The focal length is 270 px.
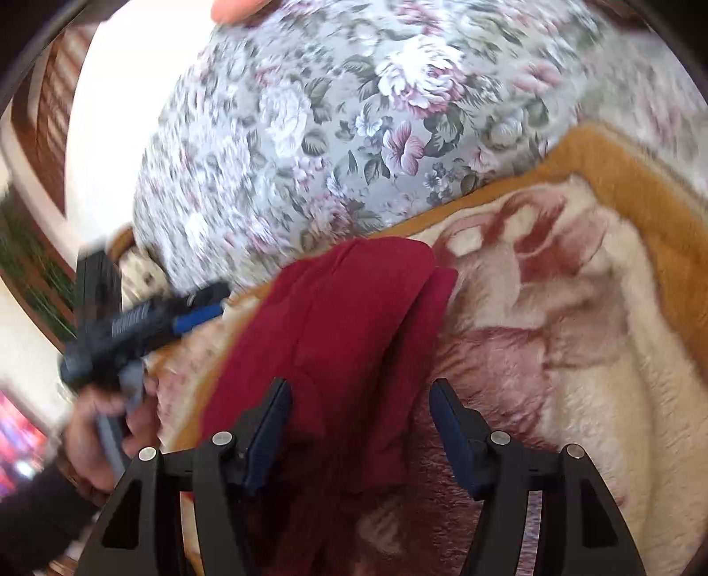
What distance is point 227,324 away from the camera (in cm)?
49.4

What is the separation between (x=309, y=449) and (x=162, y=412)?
1.593 ft

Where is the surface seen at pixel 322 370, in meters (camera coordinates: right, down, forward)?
(-0.016, 0.027, 0.129)

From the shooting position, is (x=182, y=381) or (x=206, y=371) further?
(x=182, y=381)

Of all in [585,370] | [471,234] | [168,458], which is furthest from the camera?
[471,234]

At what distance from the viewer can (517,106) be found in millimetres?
193

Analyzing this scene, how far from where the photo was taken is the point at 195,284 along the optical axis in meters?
0.66

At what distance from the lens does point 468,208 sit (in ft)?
0.84

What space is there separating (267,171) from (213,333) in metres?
0.34

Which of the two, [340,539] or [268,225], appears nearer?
[340,539]

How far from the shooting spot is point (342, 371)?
127 mm

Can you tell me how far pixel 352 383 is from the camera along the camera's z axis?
0.12m

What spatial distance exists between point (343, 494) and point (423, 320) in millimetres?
103

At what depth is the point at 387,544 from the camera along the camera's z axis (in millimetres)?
93

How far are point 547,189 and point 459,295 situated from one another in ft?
0.46

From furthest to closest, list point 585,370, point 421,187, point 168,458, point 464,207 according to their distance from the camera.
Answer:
point 421,187 → point 464,207 → point 585,370 → point 168,458

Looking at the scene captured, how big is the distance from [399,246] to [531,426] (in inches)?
5.43

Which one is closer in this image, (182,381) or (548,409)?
(548,409)

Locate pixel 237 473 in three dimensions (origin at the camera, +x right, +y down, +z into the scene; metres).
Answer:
(-0.033, 0.045, 0.062)

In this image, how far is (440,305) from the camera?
0.16 m

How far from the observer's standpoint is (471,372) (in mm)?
132

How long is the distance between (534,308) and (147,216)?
0.97 metres

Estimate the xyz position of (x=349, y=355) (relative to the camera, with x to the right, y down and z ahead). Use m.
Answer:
(-0.003, 0.020, 0.132)
